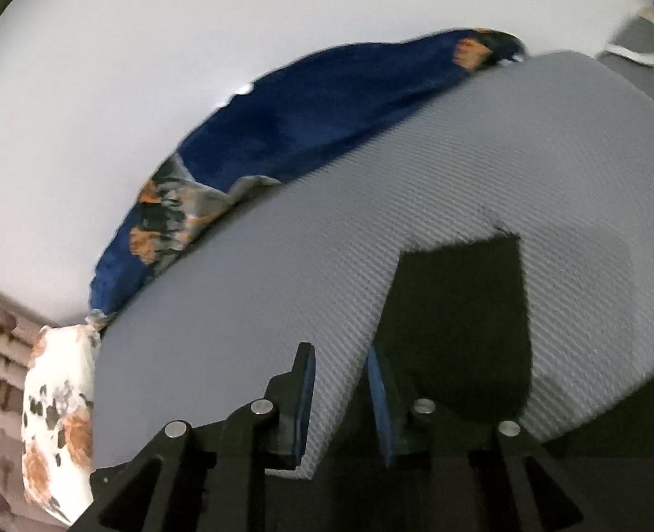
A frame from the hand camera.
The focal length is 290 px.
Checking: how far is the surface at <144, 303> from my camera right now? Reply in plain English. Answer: Measured from the camera, the surface at <144, 303> is 479 mm away.
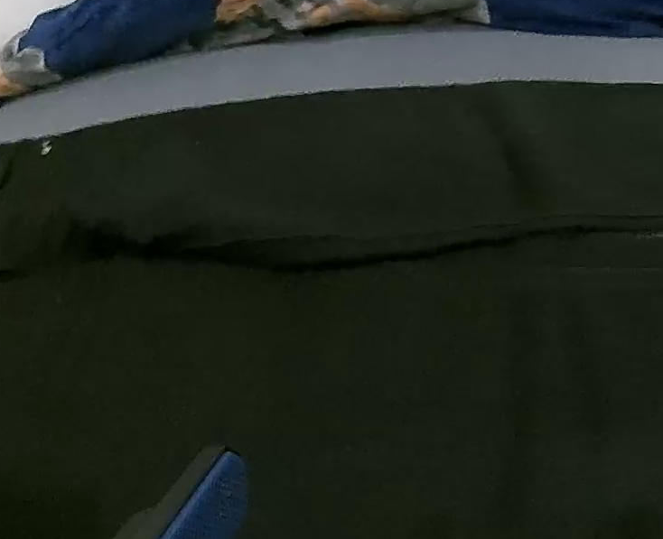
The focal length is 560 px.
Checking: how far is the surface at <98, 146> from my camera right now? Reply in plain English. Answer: Measured from the camera, the surface at <98, 146> is 462 mm away.
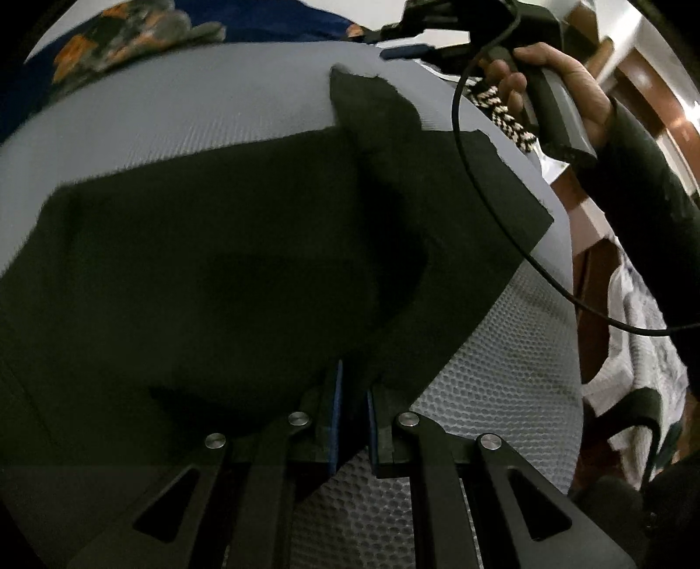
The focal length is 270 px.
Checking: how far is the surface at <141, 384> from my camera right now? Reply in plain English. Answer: Measured from the camera, the surface at <141, 384> is 97 mm away.
